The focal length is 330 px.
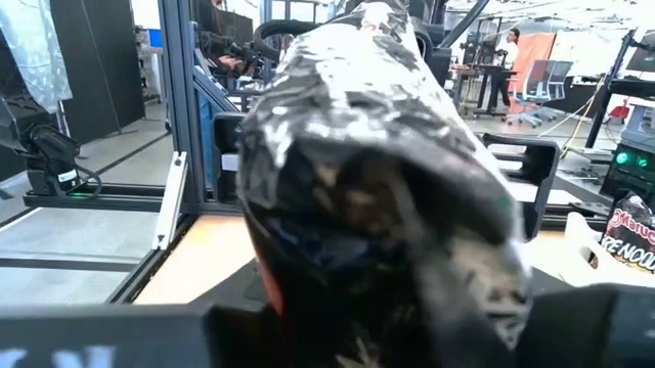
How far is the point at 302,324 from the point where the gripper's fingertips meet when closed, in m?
0.052

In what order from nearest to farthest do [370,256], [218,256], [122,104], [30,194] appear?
[370,256], [218,256], [30,194], [122,104]

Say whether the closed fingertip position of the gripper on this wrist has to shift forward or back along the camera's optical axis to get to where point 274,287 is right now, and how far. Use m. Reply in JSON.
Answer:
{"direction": "back", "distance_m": 0.049}

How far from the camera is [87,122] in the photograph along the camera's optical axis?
304.7 centimetres

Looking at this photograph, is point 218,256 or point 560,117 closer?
point 218,256

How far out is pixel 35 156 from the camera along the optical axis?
0.507 metres

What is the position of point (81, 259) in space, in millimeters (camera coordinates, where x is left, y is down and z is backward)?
(1209, 376, -1628)

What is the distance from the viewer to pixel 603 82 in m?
3.146

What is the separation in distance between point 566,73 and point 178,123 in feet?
14.921

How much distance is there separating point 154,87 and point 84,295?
3.016m

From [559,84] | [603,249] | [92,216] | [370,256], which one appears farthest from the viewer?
[559,84]

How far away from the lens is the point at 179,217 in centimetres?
52.2

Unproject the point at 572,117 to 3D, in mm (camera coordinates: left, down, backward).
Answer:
(-2779, -746, -3750)

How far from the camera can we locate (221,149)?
7.53 inches

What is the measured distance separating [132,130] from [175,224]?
373.4cm

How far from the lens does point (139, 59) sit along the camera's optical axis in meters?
3.578

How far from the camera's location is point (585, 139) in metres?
3.463

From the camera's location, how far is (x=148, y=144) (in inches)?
126.54

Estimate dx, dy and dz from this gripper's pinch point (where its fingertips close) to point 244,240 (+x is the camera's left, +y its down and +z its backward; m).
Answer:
(0.132, 0.066, -0.380)

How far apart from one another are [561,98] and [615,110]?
552mm

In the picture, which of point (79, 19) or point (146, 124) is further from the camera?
point (146, 124)

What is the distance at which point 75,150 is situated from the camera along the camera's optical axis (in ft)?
1.828

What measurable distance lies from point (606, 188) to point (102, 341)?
11.951 feet

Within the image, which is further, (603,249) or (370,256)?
(603,249)

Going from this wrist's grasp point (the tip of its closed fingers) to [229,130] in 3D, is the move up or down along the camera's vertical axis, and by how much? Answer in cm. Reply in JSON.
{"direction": "up", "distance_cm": 4.9}

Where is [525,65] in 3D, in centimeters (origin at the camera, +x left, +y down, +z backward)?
(-234.8, -138.5, -392.4)

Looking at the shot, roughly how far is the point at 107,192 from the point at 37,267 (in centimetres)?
145.3
